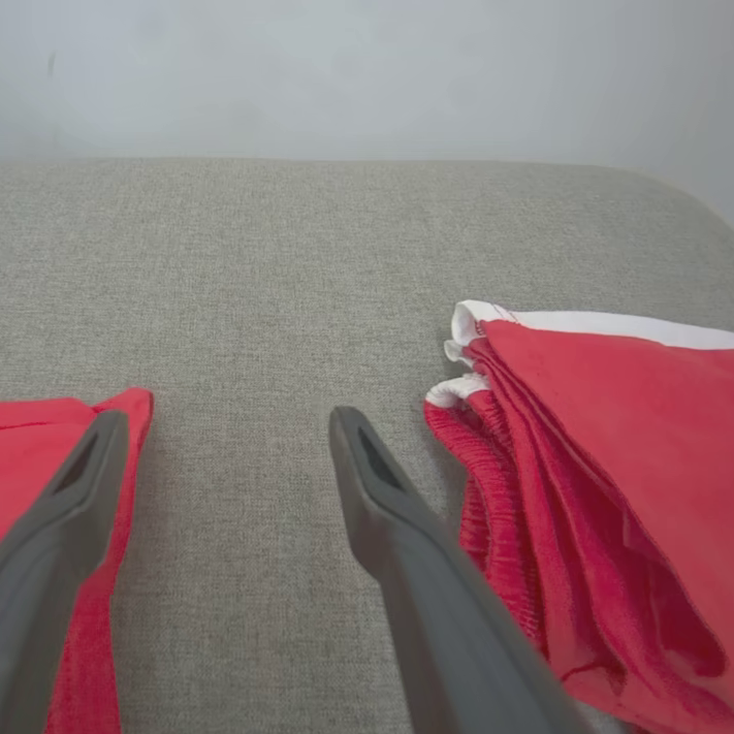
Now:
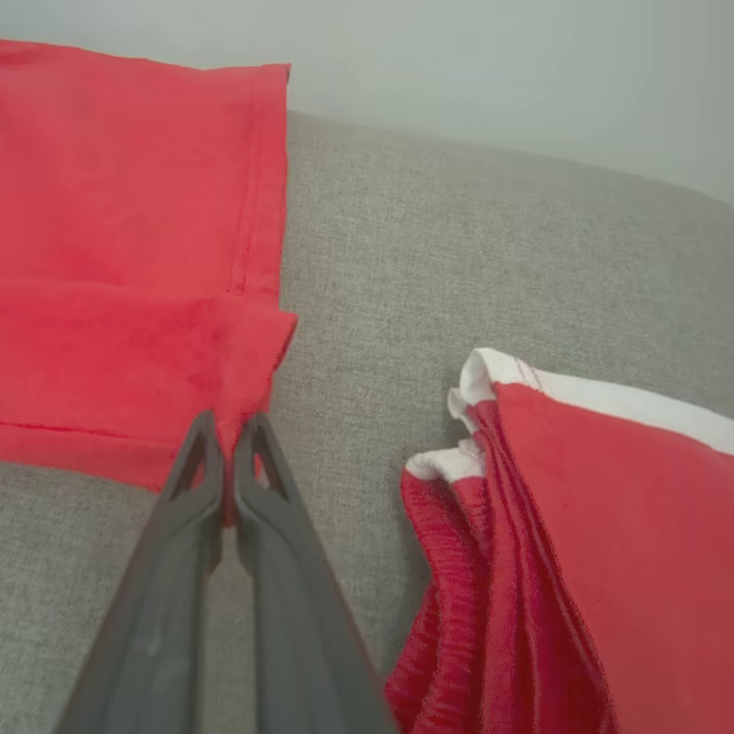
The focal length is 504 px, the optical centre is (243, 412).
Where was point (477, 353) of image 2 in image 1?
[461, 305]
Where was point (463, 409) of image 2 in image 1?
[459, 352]
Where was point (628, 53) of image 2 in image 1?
[525, 68]
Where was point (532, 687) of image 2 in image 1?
[568, 523]
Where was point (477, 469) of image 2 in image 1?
[483, 386]
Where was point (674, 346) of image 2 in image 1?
[617, 285]
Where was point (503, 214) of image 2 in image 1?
[453, 208]
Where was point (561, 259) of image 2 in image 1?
[508, 234]
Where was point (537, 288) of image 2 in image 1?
[495, 259]
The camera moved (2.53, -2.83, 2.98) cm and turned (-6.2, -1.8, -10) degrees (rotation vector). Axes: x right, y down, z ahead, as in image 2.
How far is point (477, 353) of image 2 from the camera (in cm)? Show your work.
Same point in image 1: (461, 305)
Lens distortion: small
Corrected for the turn = (461, 305) rotated by (6.2, 1.8, 10) degrees = (507, 288)
Shift in y = 288 - 353 = -65 px
Pixels from centre = 288 - 412 = -124 px
Depth = (focal length * move down - pixels from centre * move ahead) / shift = (504 * (-2.83) - (-124) * 2.98) / (-65) = (-1426.32 - (-369.52)) / (-65) = -1056.8 / (-65) = 16.3 cm
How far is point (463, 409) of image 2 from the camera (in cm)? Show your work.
Same point in image 1: (459, 352)
Lens distortion: small
Corrected for the turn = (459, 352) rotated by (6.2, 1.8, 10) degrees = (494, 336)
Shift in y = 336 - 409 = -73 px
Pixels from centre = 336 - 412 = -76 px
Depth = (focal length * move down - pixels from centre * move ahead) / shift = (504 * (-2.83) - (-76) * 2.98) / (-73) = (-1426.32 - (-226.48)) / (-73) = -1199.84 / (-73) = 16.4 cm
